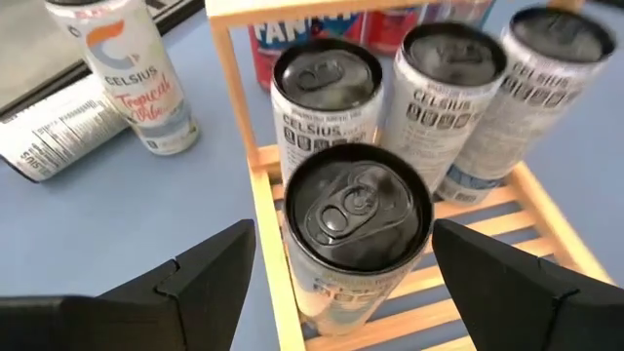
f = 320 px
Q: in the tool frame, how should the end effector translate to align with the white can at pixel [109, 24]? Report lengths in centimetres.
About 14.7cm left and 8.1cm up.
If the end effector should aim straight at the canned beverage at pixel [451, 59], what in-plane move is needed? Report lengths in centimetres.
6.0cm right and 5.8cm up to line up with the canned beverage at pixel [451, 59].
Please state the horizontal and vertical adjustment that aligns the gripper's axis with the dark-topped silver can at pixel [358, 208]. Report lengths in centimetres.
Move 0.5cm right and 0.9cm up.
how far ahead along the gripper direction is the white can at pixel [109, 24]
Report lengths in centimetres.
Looks like 13.2cm.
